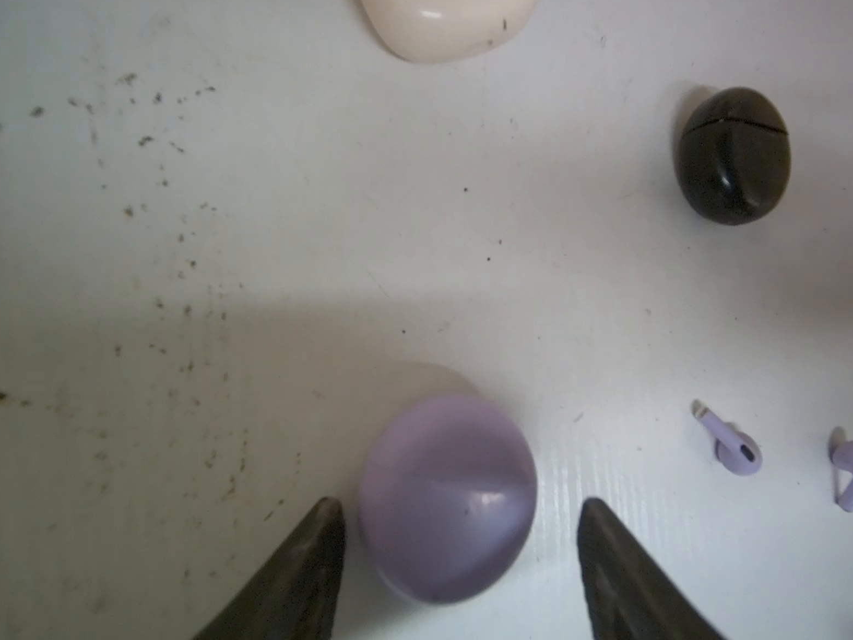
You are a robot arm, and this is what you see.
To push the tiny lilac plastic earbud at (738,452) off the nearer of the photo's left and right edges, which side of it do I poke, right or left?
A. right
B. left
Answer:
B. left
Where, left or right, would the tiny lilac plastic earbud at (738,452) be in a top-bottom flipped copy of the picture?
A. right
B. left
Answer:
A. right
